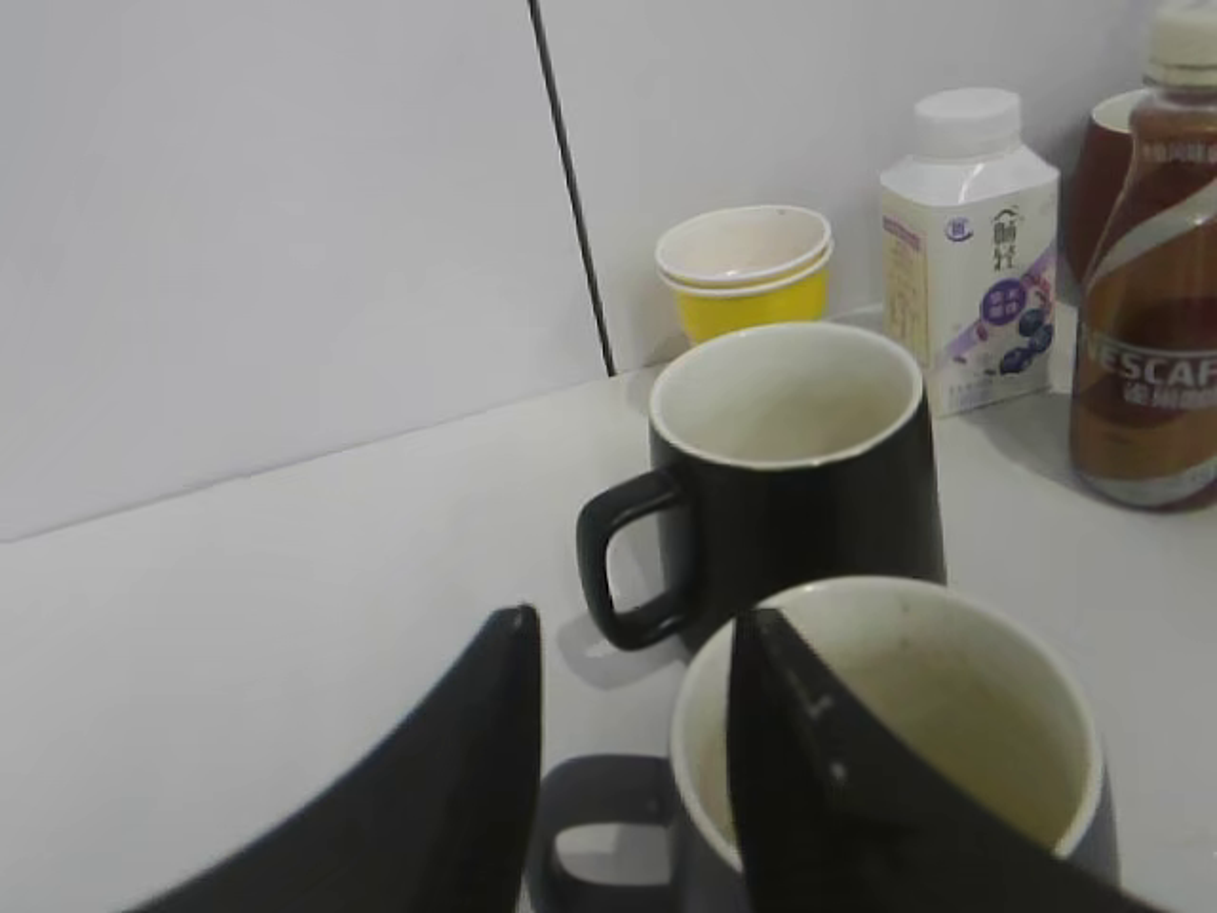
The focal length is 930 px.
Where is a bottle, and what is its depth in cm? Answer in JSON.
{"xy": [1143, 436], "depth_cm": 31.4}
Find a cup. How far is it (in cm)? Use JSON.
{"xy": [792, 476], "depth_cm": 24.6}
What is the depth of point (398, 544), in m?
0.39
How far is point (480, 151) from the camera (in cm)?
41.2
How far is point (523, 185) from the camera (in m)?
0.42
